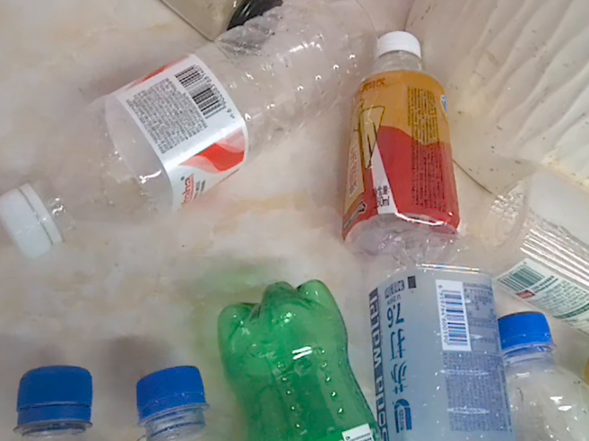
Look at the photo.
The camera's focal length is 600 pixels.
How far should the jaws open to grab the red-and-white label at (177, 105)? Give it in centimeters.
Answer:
4.6 centimeters
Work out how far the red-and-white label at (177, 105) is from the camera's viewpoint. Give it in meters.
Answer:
0.295 meters
